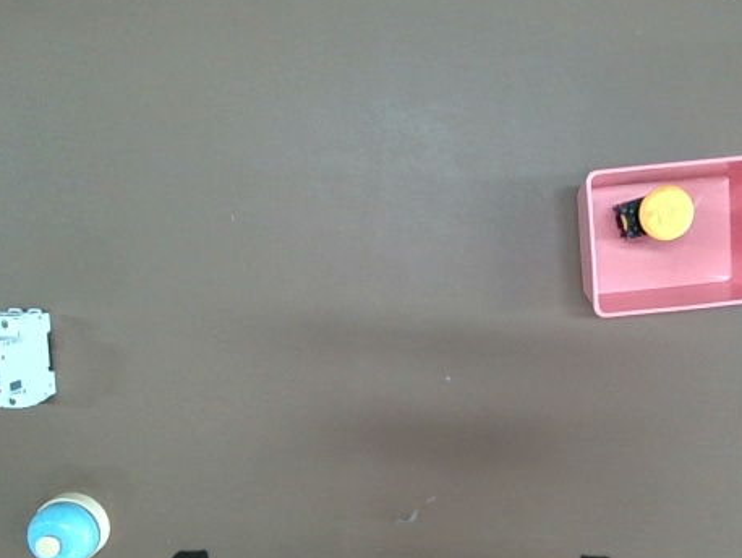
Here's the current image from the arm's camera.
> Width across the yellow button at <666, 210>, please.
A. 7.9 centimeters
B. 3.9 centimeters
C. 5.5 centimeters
B
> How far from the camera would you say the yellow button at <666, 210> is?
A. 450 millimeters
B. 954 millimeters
A
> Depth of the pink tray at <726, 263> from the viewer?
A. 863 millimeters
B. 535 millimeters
B
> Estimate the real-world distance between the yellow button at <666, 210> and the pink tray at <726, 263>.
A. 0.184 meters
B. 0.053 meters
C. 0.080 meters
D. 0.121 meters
D
